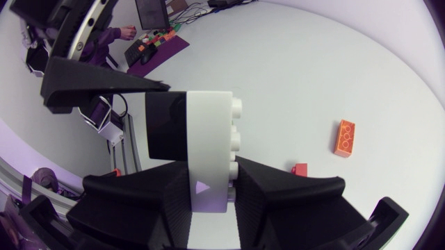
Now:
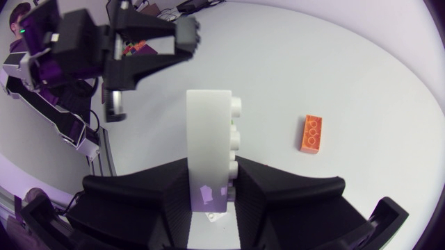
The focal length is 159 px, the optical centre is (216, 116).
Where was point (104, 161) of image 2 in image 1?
[128, 147]
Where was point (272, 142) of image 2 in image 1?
[309, 142]
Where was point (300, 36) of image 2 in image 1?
[334, 43]
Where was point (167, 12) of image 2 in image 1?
[197, 6]
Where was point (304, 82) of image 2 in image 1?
[338, 88]
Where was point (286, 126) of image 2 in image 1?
[322, 129]
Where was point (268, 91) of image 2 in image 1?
[305, 93]
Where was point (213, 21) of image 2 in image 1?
[247, 19]
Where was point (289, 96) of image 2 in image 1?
[325, 100]
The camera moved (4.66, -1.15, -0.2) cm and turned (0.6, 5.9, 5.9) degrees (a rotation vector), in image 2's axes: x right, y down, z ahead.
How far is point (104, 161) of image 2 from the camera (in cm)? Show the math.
Match in image 1: (128, 147)
Lens distortion: too large to triangulate
Estimated depth: about 33.5 cm
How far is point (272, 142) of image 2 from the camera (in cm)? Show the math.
Match in image 1: (309, 142)
Lens distortion: too large to triangulate
Estimated depth: about 26.7 cm
